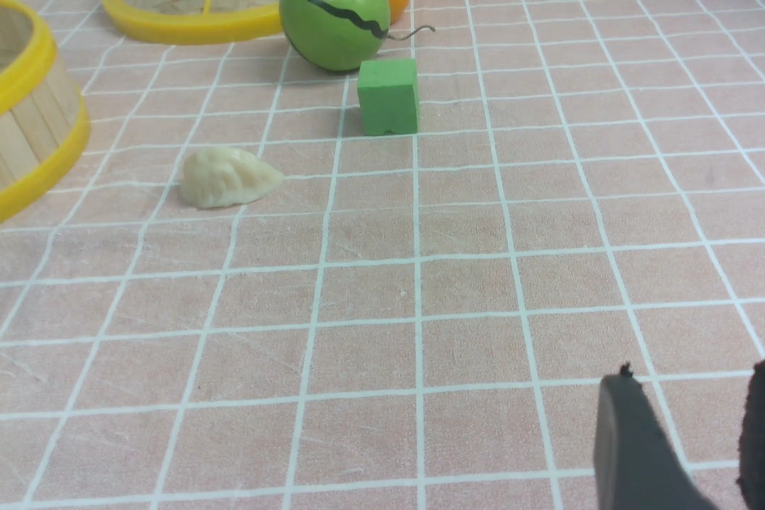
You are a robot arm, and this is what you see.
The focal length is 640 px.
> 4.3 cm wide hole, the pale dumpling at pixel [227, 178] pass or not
yes
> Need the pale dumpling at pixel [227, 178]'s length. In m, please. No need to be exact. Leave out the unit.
0.06
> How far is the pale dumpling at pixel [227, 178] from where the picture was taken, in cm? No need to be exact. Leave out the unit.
36
